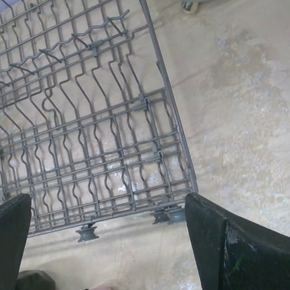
The rack at pixel (62, 138) sideways from the fingers: how far?
=> For the rack at pixel (62, 138): 7.9 centimeters to the left.
Along the viewing direction, how far away is the rack at pixel (62, 138)?
=> That's 47.8 centimeters.
